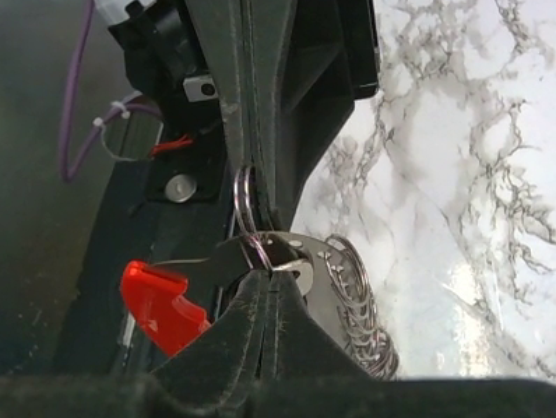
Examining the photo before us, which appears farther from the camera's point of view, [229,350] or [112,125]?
[112,125]

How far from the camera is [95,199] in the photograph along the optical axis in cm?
51.9

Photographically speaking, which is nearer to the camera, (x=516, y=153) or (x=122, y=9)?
(x=122, y=9)

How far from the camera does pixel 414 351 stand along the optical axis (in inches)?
15.13

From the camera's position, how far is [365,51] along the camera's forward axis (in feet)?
0.659

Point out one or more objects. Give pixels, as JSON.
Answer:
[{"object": "keyring", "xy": [245, 206]}]

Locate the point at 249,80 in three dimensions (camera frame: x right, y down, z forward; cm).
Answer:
(-0.8, -3.7, 15.9)

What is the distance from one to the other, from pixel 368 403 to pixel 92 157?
555 millimetres

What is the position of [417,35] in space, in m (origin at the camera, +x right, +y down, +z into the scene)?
(0.144, -0.179, 0.562)

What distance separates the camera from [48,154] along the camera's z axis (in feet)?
1.859

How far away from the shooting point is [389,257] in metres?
0.429

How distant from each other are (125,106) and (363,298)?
46.7 cm

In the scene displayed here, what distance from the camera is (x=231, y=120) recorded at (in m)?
0.157

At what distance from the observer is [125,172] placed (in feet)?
1.738

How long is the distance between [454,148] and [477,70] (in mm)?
99

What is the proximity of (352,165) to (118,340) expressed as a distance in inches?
9.60

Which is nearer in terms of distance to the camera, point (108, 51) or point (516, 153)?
point (516, 153)

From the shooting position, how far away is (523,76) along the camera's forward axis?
50.4 cm
